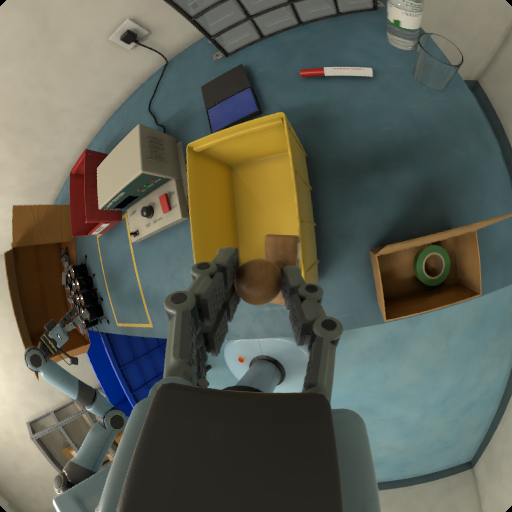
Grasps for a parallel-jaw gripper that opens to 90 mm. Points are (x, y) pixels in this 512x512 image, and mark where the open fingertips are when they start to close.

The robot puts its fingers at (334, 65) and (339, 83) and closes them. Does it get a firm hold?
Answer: Yes

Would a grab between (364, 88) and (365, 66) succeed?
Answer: No

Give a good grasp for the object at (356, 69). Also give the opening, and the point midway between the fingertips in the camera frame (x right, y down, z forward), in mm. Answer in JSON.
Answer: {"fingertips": [[332, 87], [342, 62]], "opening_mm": 71, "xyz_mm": [150, -334, 276]}

